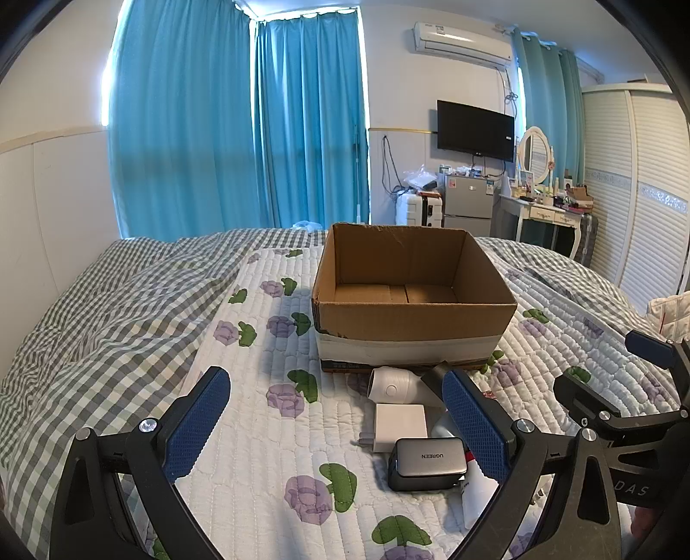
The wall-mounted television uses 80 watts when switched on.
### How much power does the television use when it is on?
The television uses 80 watts when it is on.

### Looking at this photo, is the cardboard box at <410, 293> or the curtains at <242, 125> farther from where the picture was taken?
the curtains

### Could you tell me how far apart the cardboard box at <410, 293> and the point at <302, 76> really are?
226.0 cm

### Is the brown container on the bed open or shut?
It is open at the top.

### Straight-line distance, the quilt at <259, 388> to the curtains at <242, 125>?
199.3 cm

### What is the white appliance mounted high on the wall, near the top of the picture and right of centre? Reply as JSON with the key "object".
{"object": "air conditioner"}

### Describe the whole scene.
This is a bedroom seen from over a bed with a white floral quilt and checked bedding, where a box and a few small items have been set out. Blue curtains hang at the back, and a small fridge, a vanity table with a mirror and a white wardrobe stand towards the right. Parts of black grippers with blue pads show at the front of the view.

